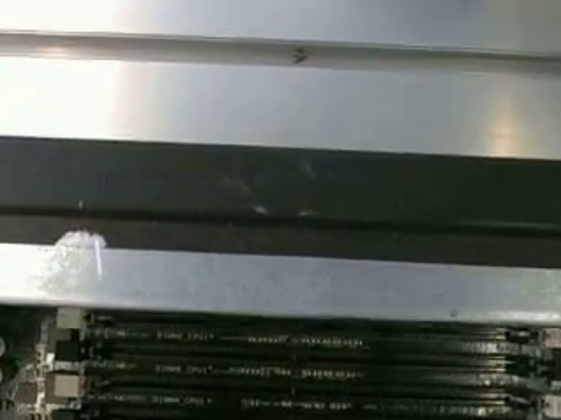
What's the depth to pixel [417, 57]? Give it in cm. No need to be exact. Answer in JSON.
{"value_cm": 27}
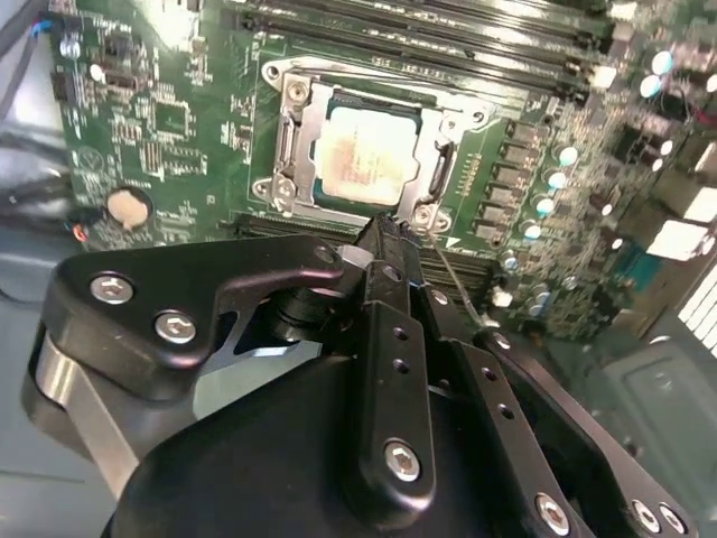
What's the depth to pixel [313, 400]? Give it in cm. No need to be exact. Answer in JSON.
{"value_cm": 7}
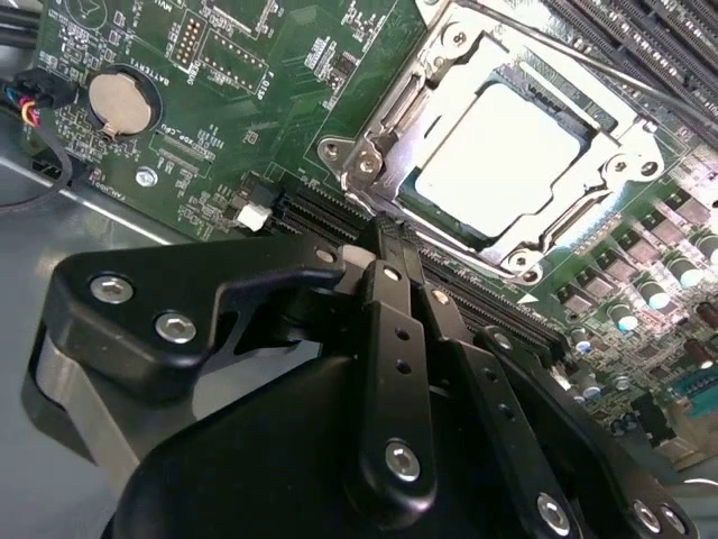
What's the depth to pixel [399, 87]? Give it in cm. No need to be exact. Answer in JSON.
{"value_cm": 14}
